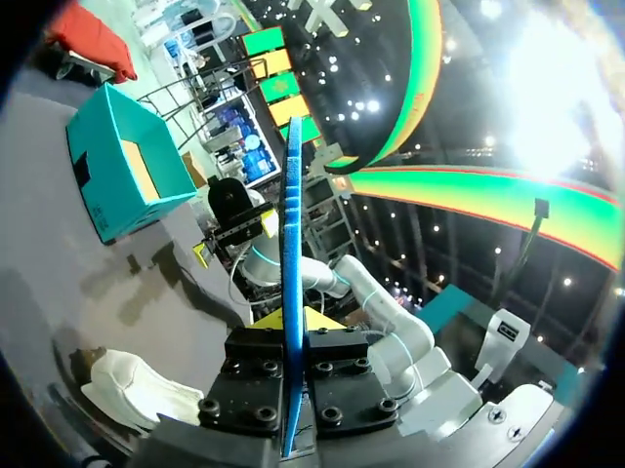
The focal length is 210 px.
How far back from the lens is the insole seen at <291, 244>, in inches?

3.2 inches.

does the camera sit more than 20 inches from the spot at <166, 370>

No.

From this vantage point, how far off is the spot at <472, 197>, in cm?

284.0 centimetres.

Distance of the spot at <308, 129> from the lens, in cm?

651.8 centimetres.

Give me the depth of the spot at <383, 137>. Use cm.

482.7 centimetres.

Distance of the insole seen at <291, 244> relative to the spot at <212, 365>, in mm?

522 millimetres.

